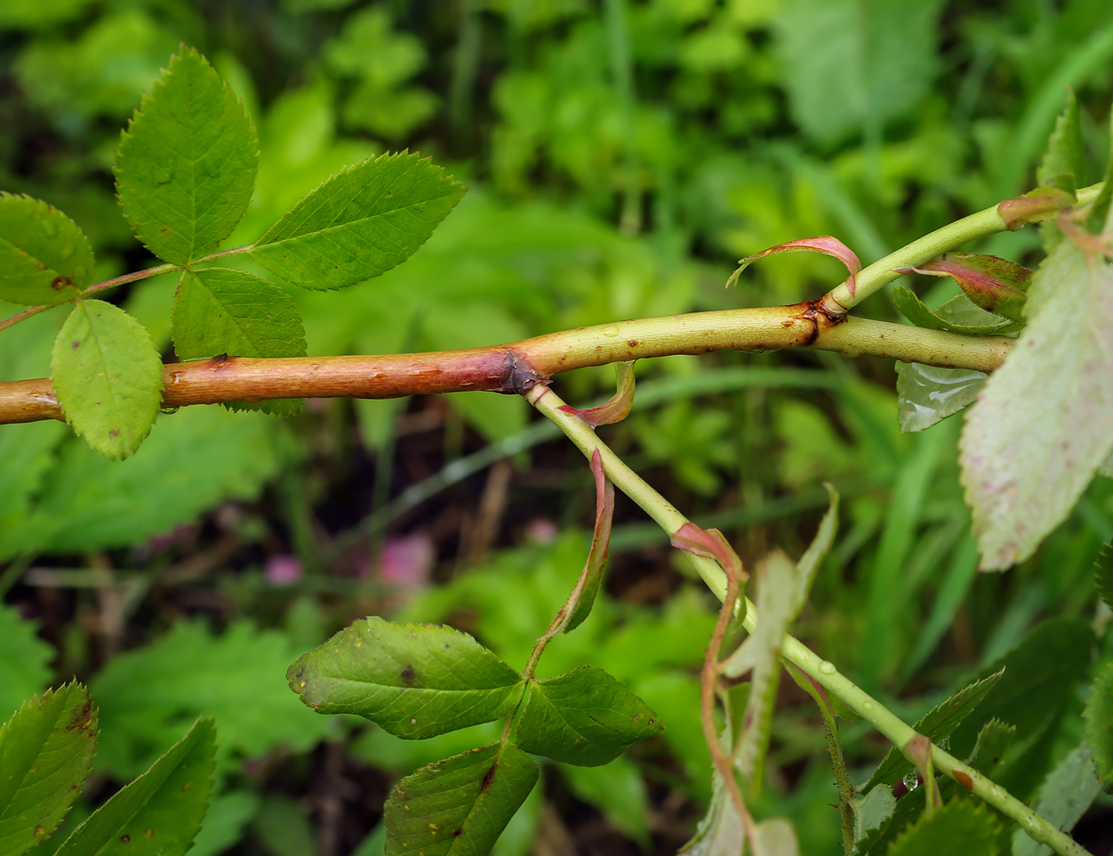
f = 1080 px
How far away does the green stem at (925, 253) sit from the point where this was shot? [millimetres]
about 167 mm
Camera distance of the reddish leaf stalk at (711, 683)? [millimetres]
about 153 mm
Tell me the distance between the point at (147, 197) and the reddish leaf stalk at (711, 683). [millimetres]
about 118 mm
how far away is the green stem at (925, 253) from the point at (34, 272)
[millimetres]
about 138 mm
Tell me how far into the scene the point at (398, 678) sits, measured from the camera. [millimetres]
about 172 mm
Looking at this photo, what's the depth of the point at (147, 197)? [millimetres]
about 175 mm
Between the point at (324, 226) and the point at (398, 678), how far is it? [millimetres]
about 77 mm
What depth does the camera see the point at (324, 226) at? [millimetres]
about 184 mm
